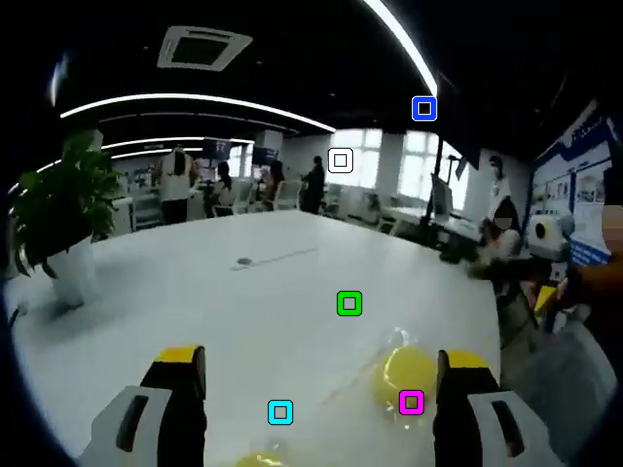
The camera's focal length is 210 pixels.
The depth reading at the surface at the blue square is 116.2 inches.
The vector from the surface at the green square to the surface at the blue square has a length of 171.9 inches.
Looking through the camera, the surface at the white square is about 198.5 inches away.
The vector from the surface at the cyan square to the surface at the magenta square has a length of 5.3 inches.
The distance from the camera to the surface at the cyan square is 6.5 inches.
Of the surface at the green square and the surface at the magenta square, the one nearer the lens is the surface at the magenta square.
